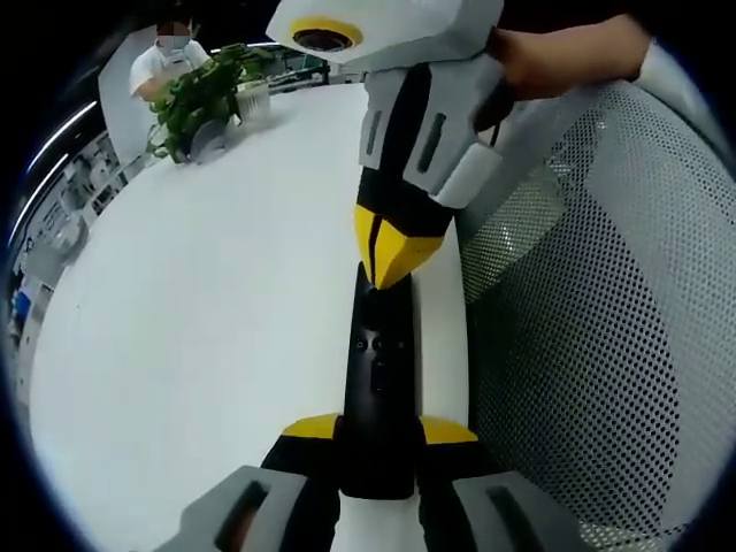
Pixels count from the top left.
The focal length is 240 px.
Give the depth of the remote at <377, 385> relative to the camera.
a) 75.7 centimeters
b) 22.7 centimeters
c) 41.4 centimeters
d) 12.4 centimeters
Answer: d) 12.4 centimeters
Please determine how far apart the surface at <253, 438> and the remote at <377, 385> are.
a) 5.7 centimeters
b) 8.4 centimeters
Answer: b) 8.4 centimeters
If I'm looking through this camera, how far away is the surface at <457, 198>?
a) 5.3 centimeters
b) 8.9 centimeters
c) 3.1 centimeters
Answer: b) 8.9 centimeters
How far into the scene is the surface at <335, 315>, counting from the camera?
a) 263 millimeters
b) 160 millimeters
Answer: b) 160 millimeters
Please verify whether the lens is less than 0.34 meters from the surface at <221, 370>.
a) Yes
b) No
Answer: a) Yes
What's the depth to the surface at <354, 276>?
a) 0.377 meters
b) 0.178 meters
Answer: b) 0.178 meters
